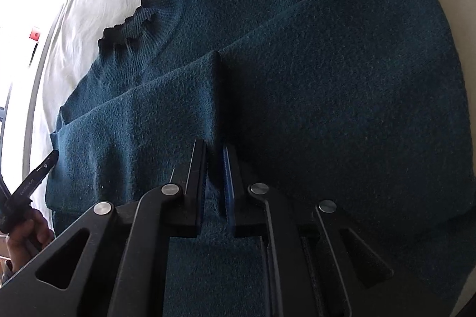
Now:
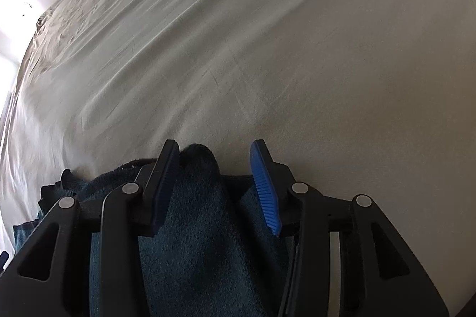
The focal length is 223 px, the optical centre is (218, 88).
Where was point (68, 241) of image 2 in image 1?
on the gripper
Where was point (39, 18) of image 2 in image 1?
out of view
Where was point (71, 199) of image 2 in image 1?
on the gripper
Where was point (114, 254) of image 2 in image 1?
on the gripper
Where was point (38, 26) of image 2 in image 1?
out of view
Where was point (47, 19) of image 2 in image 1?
out of view
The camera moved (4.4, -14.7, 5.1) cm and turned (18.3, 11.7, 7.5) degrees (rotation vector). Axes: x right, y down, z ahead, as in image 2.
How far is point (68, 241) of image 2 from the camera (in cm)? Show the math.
In image 1: it moves with the camera, so can't triangulate
Estimated depth ≈ 4.0 cm
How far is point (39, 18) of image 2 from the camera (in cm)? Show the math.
In image 1: out of view, so can't triangulate
Estimated depth ≈ 113.9 cm
